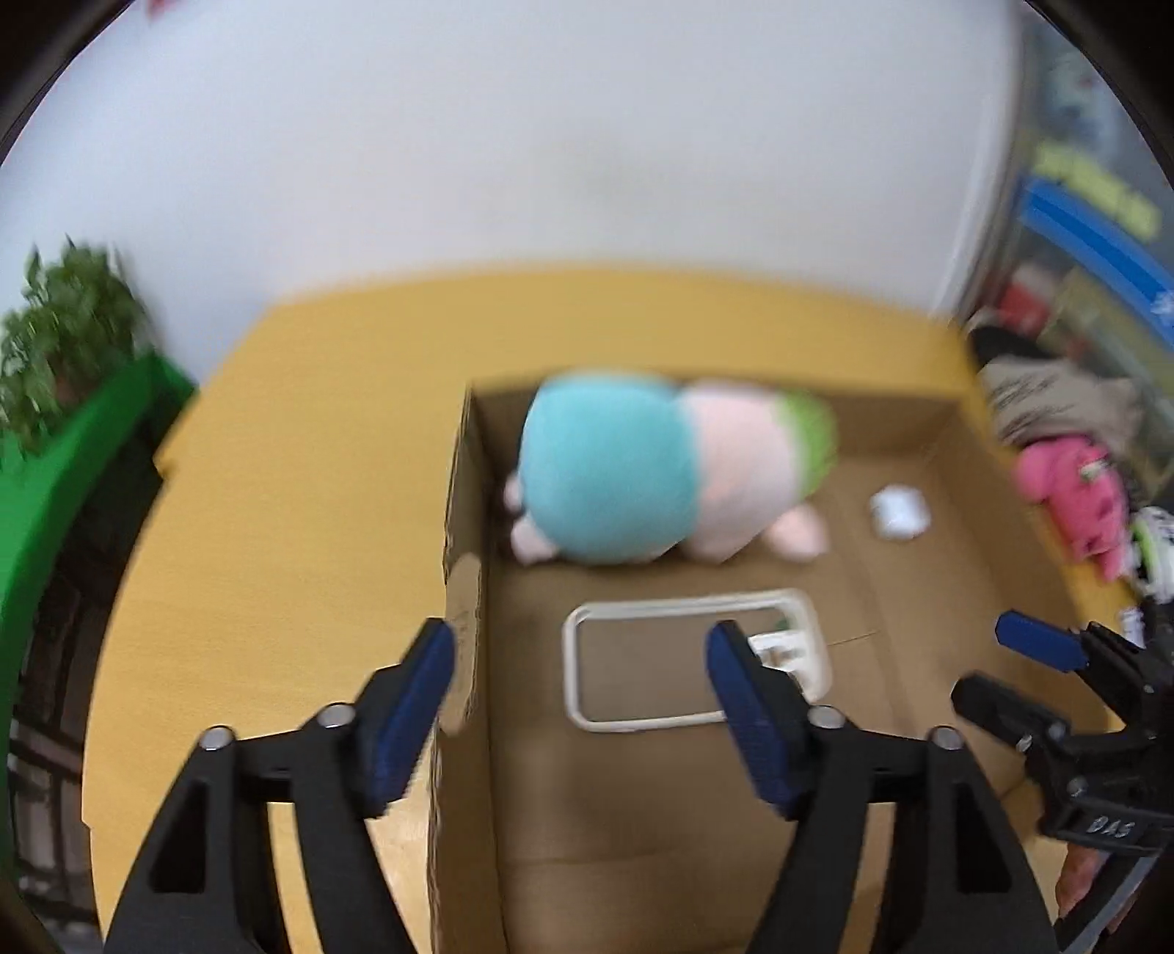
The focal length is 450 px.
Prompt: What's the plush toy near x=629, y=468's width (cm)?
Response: It's about 9.8cm across.

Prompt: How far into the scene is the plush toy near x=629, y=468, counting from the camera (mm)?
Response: Around 231mm.

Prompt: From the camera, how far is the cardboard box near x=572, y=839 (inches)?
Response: Somewhere near 7.2in.

